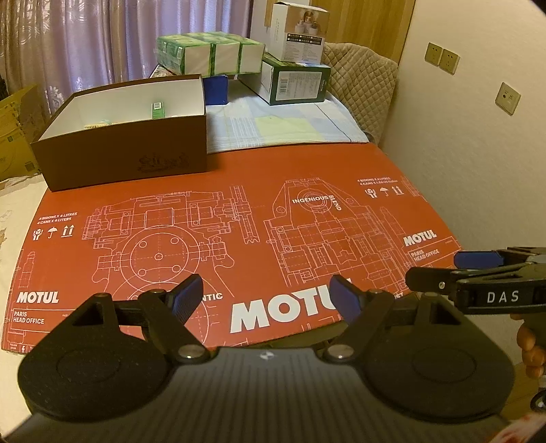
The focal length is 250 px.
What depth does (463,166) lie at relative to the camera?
76.6cm

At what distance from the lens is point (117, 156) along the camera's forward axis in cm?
37.8

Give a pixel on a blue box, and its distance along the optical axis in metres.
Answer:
(214, 90), 0.634 metres

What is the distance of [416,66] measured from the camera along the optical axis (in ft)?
2.746

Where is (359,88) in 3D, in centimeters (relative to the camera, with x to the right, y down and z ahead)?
(38.2, -54.0, 91.0)

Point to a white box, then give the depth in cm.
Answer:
(300, 30), 57.6 cm

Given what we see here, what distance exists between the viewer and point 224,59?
22.74 inches

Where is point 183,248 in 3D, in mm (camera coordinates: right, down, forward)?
(-117, 41, 340)

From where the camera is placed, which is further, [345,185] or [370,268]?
[345,185]

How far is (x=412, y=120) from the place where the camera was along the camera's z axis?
96.0 cm

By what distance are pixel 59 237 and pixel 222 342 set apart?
315mm

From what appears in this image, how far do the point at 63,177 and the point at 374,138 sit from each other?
1.184 m

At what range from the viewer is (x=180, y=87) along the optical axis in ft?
1.750

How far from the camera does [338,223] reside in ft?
1.332

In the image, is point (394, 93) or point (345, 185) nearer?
point (345, 185)

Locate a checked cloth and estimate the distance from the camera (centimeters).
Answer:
(280,125), 61.2 centimeters

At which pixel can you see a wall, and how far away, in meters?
(478, 153), 0.691 meters

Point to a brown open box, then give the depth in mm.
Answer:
(129,159), 393 mm

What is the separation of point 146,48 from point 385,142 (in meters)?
1.506

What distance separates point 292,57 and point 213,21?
0.990 meters

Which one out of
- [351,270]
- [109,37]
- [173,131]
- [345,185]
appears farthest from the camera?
[109,37]

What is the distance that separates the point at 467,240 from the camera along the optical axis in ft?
2.616

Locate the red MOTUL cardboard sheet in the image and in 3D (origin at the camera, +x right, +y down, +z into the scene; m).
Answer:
(238, 211), at (-0.046, -0.011, 0.401)
